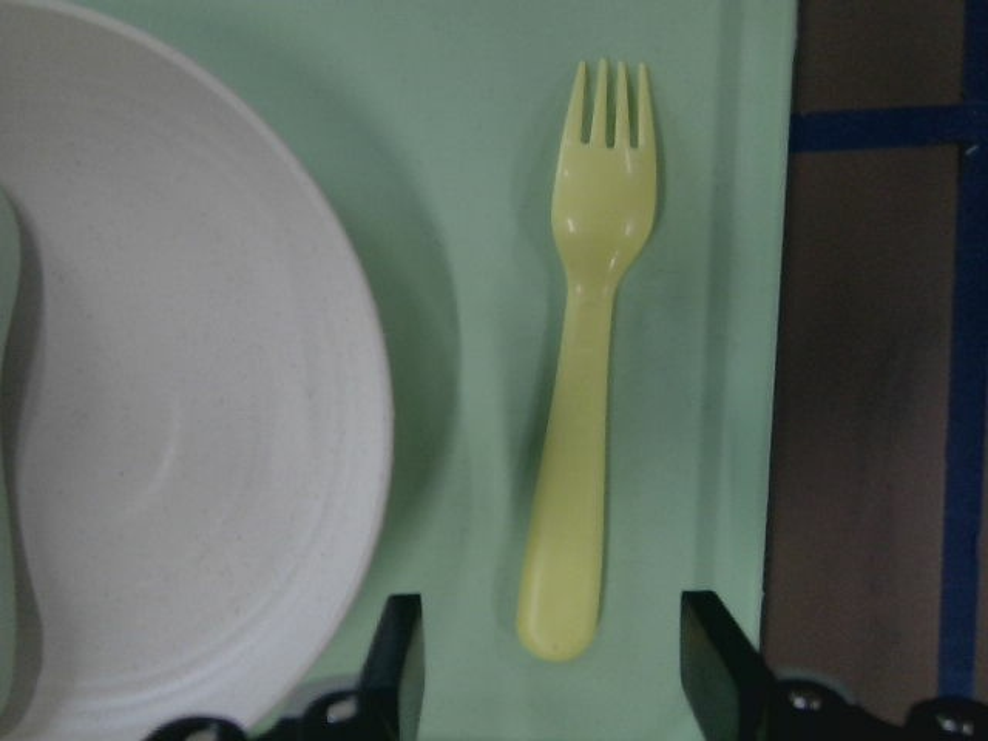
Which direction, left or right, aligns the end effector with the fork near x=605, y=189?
Right, that's it.
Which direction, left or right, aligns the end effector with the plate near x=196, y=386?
Left, that's it.
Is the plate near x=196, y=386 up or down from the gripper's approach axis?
Move the gripper up.
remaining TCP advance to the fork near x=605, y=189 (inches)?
Around 1.2 inches forward.
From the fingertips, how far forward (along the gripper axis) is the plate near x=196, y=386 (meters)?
0.038 meters from the fingertips.
